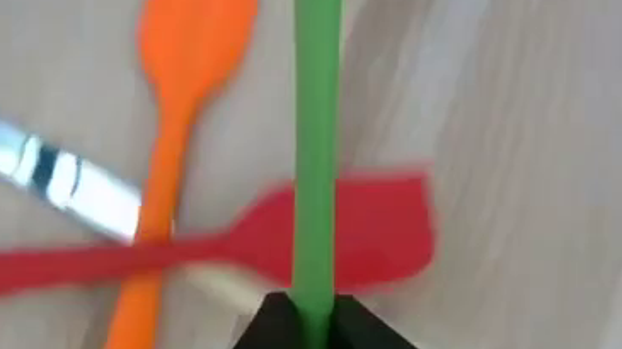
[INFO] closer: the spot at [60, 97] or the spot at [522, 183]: spot at [60, 97]
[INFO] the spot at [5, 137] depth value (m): 0.179
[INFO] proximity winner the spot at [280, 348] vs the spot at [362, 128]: spot at [280, 348]
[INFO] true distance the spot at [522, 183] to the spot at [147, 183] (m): 0.144
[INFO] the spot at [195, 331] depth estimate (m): 0.187
